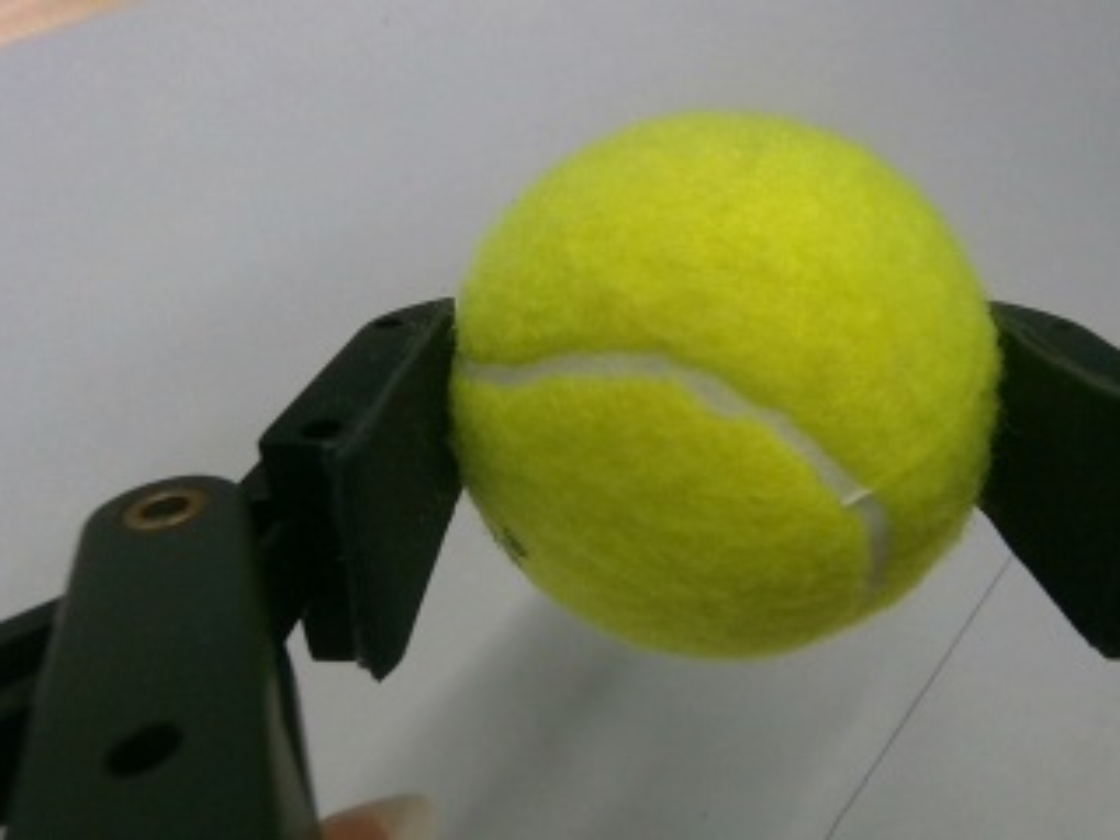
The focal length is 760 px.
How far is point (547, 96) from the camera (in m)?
0.24
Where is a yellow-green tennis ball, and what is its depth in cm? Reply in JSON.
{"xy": [729, 358], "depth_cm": 7.8}
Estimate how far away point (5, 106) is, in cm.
20.5
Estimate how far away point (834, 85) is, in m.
0.27
